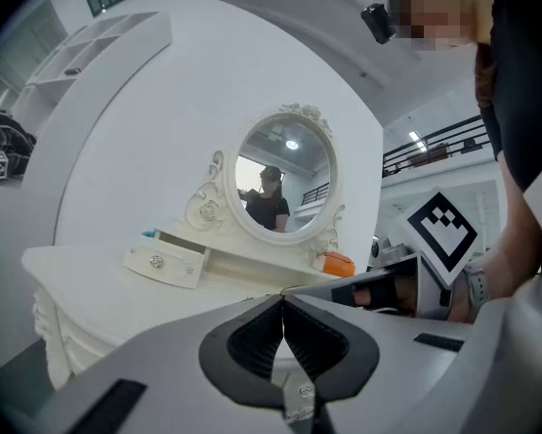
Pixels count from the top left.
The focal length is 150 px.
Operator: What's the spatial distance between the surface at x=400, y=246 and the surface at x=275, y=306, in m? Round it. Number only.
Robot: 0.11
Operator: How far back from the lens is the surface at x=400, y=246, in m? Round it. Number only.
Robot: 0.10
Operator: Pick the farther one: the surface at x=275, y=306 or the surface at x=216, y=198.
Robot: surface at x=216, y=198
Operator: What is the direct line distance between the surface at x=206, y=264 and the surface at x=216, y=198, in m? Round it. Number only.
Robot: 0.24
Operator: the depth at the surface at x=256, y=236, in m? Round it. Number only.
Robot: 0.54
Operator: Looking at this photo, what's the depth of the surface at x=238, y=174, in m? Round it. Number only.
Robot: 0.58
Operator: Tell me whether the surface at x=206, y=264 is closer to the camera than the surface at x=329, y=187.
Robot: yes
